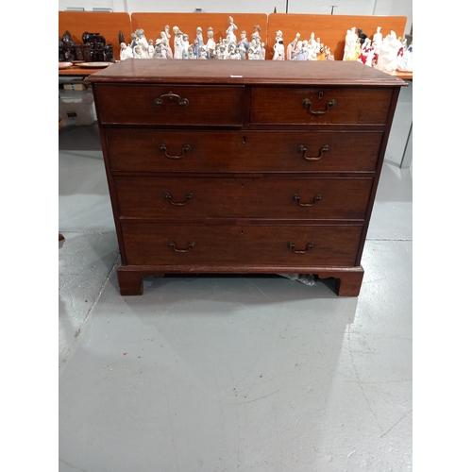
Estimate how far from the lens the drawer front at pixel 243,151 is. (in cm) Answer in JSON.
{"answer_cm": 189}
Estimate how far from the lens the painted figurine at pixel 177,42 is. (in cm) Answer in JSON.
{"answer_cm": 309}
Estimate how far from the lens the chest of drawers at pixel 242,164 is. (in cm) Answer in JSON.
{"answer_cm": 191}
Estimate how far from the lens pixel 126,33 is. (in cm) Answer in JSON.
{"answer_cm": 326}
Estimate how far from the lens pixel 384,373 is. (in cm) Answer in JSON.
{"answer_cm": 186}
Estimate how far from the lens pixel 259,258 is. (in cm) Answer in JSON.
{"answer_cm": 208}
